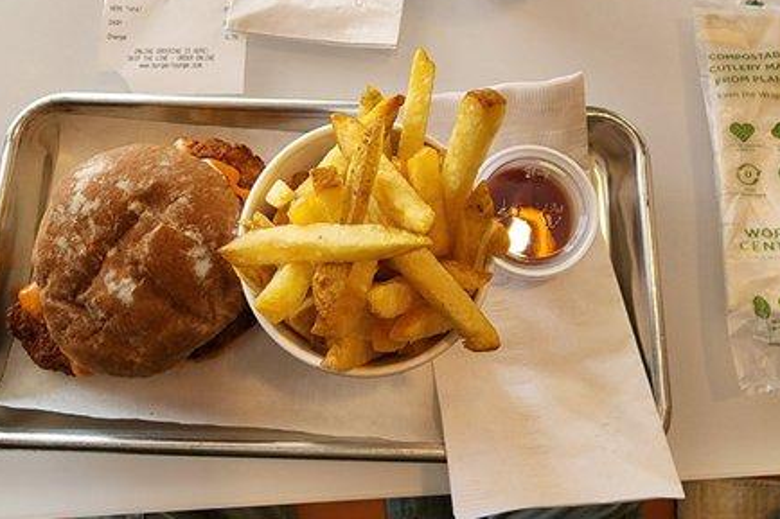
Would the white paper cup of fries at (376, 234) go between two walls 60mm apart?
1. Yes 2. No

2

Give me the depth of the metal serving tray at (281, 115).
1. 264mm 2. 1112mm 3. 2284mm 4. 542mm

4

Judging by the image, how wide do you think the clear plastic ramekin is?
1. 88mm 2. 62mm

2

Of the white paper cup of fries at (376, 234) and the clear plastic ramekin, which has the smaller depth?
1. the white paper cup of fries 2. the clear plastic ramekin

1

